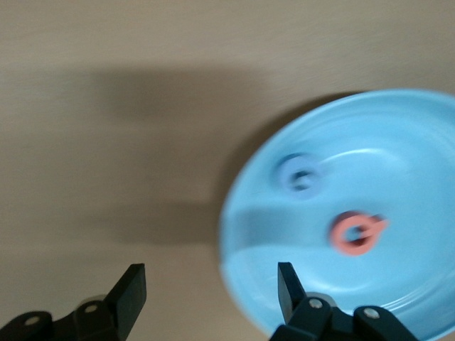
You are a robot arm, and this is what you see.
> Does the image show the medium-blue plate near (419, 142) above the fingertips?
yes
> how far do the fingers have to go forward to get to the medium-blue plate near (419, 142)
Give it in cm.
about 2.0 centimeters
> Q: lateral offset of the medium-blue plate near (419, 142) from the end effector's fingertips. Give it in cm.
right: 13.4 centimeters
